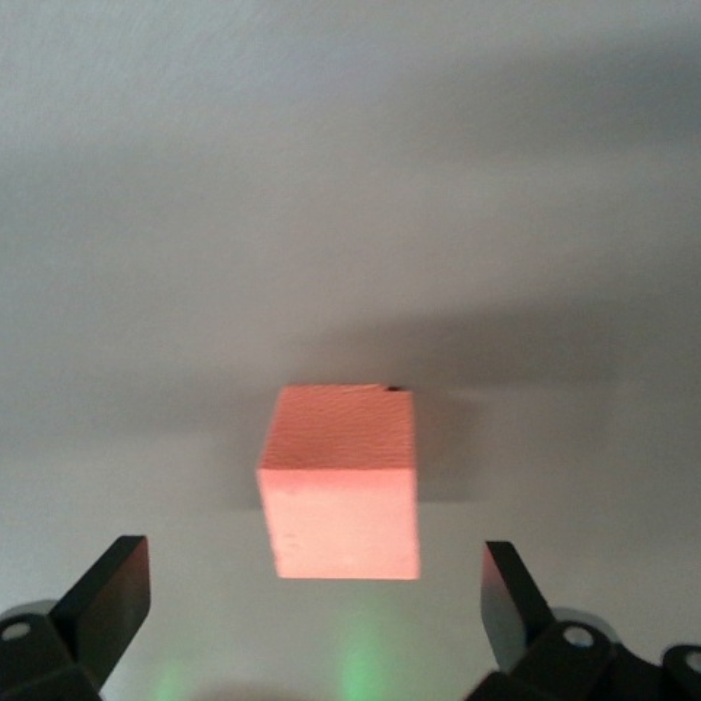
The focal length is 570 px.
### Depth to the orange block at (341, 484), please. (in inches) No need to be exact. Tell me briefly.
The orange block at (341, 484) is at a depth of 9in.

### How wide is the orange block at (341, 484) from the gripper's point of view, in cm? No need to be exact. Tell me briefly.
The breadth of the orange block at (341, 484) is about 6cm.

